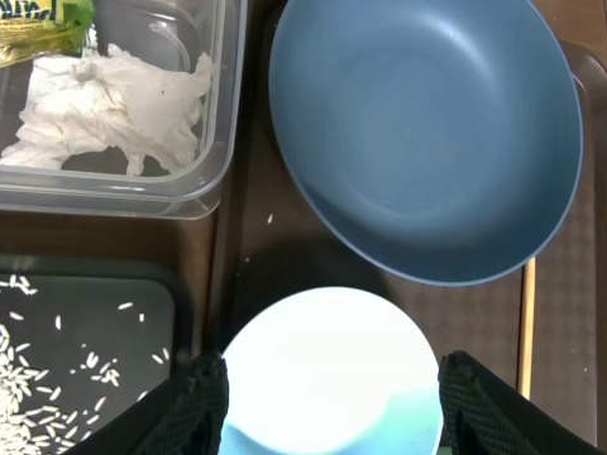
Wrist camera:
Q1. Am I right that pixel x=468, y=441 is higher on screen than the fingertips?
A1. No

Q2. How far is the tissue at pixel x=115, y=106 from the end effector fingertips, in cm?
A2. 15.4 centimeters

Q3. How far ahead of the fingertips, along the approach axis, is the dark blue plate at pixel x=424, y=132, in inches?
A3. 8.2 inches

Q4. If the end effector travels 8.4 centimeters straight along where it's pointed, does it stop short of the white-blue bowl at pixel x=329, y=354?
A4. Yes

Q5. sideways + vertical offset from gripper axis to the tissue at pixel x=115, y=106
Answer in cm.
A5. 9.5 centimeters left, 4.1 centimeters up

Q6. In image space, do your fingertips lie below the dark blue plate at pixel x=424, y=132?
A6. Yes

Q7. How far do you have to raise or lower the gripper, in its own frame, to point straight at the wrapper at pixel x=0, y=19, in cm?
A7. 7.6 centimeters up

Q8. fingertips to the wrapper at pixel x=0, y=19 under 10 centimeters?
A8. No

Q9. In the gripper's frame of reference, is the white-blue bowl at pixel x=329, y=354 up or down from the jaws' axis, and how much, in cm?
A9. 9.8 centimeters down

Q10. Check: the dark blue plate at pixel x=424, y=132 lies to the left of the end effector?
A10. No

